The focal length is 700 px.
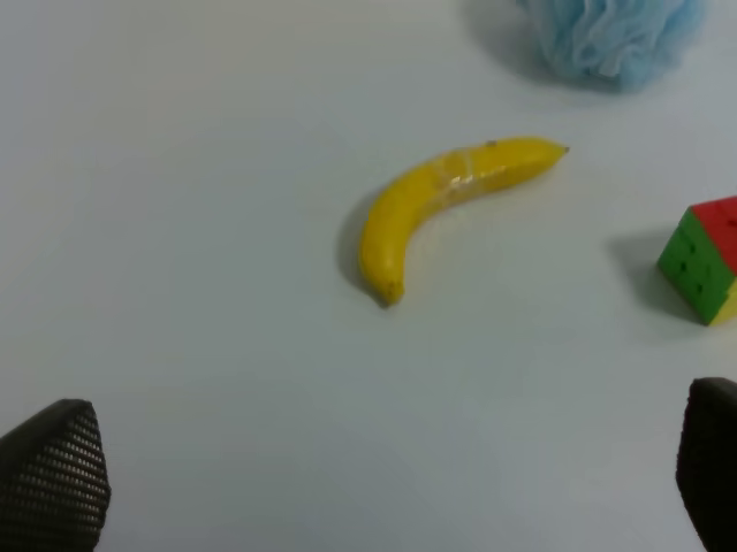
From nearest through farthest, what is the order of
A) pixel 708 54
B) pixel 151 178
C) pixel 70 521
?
pixel 70 521 → pixel 151 178 → pixel 708 54

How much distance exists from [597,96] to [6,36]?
0.50 meters

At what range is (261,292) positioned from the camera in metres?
0.46

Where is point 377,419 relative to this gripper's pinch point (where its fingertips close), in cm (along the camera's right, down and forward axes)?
(-0.1, 5.5, 29.3)

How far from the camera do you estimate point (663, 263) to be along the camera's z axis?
1.547 ft

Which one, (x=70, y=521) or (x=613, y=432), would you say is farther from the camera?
(x=613, y=432)

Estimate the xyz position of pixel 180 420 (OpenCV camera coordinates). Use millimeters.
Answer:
(-111, 83, 410)

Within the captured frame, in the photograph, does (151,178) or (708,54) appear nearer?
(151,178)

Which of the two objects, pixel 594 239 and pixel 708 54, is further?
pixel 708 54

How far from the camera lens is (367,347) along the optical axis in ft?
1.44

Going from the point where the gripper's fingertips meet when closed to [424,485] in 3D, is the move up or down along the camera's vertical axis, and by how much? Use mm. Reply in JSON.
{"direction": "down", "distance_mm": 88}

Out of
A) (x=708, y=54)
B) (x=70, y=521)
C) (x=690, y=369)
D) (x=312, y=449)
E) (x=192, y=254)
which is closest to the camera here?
(x=70, y=521)

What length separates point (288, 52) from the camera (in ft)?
1.96

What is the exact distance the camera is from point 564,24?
0.54m

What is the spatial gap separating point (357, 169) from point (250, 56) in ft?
0.51

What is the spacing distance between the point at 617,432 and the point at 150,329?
11.41 inches

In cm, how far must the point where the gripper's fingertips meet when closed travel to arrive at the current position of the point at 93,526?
5.1

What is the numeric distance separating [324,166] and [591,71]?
22.9 centimetres

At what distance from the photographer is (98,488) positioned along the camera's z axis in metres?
0.12

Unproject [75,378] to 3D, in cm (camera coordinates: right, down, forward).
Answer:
(-17.7, 6.1, 42.3)

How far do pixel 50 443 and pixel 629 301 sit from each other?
1.377ft

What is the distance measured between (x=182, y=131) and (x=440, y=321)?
25.2 cm

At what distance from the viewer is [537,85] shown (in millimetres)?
578

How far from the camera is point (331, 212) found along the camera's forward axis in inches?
19.67

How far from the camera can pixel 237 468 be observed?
1.294 feet

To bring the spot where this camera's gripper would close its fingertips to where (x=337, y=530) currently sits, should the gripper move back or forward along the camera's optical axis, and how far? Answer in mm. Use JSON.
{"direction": "forward", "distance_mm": 257}

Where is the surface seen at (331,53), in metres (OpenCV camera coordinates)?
(-0.035, -0.190, 0.597)
